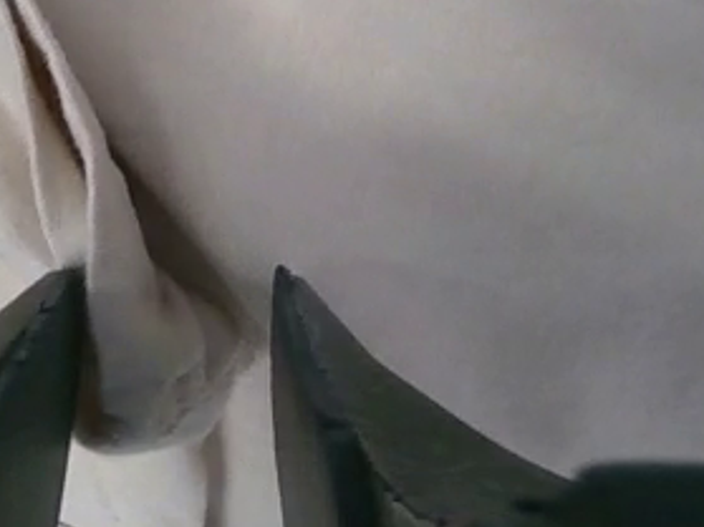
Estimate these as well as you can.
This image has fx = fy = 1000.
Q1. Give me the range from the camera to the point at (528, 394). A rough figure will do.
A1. 174mm.

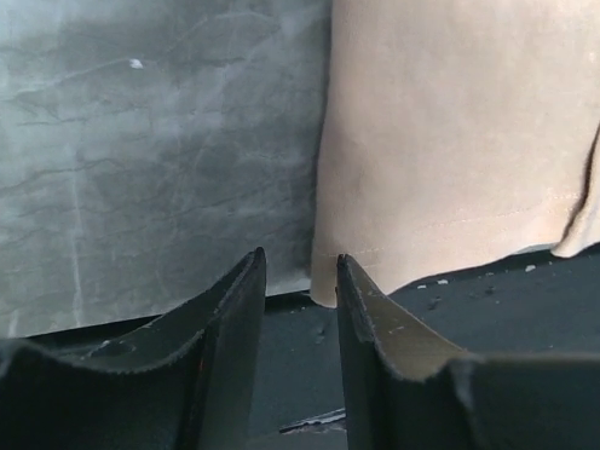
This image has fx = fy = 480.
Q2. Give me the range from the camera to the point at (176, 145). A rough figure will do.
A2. 127mm.

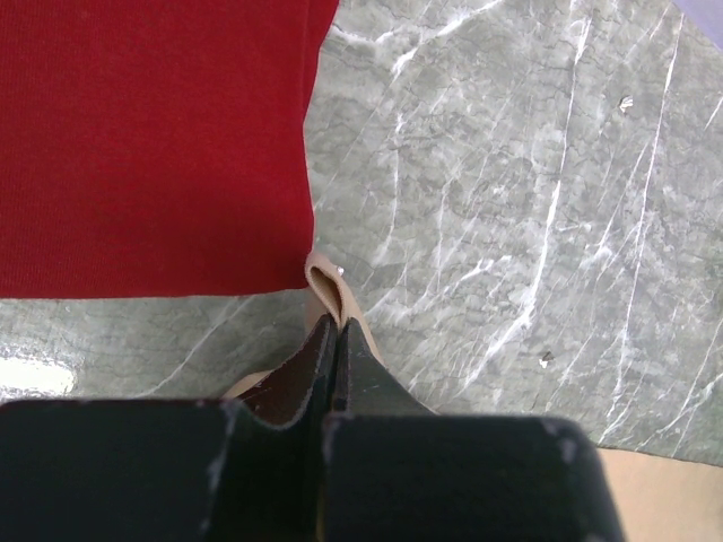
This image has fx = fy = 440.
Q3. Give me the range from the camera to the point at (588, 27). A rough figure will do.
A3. 297mm.

